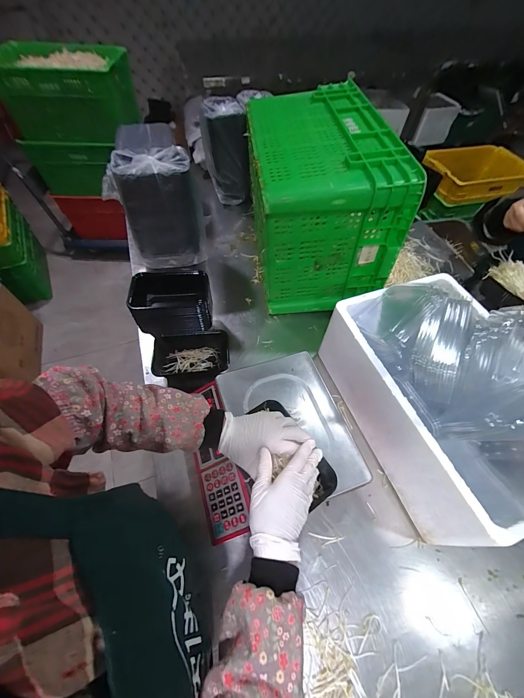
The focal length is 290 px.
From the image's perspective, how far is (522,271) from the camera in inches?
27.79

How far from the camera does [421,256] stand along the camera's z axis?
3.408ft

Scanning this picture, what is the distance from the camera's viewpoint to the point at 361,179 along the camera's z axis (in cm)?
57.7

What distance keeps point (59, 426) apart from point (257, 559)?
0.270m

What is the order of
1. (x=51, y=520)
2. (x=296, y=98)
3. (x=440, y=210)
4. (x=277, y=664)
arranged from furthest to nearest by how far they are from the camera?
(x=440, y=210), (x=296, y=98), (x=277, y=664), (x=51, y=520)

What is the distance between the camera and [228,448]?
1.440 ft

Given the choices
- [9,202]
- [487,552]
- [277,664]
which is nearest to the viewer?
[277,664]

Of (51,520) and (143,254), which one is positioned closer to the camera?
(51,520)

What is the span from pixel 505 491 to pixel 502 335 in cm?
24.0

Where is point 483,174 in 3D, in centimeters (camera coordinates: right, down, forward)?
(155.4, -122.9, 201.7)

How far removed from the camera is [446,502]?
46.7cm

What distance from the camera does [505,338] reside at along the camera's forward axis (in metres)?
0.465

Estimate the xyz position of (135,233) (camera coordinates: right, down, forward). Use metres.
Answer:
(-0.349, -0.320, 0.795)

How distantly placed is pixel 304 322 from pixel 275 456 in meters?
0.480

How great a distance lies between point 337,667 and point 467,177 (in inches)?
105.51

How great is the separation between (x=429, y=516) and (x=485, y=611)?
18.5 cm

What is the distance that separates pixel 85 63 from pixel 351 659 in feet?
6.859

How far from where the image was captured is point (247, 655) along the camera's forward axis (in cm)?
27.7

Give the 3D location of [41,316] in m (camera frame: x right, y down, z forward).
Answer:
(-1.366, -0.200, 1.784)

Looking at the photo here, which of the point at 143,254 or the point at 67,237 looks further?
the point at 67,237

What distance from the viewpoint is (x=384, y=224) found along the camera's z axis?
2.095 ft

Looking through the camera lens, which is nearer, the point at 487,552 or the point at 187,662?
the point at 187,662

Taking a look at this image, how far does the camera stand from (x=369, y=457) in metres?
0.651
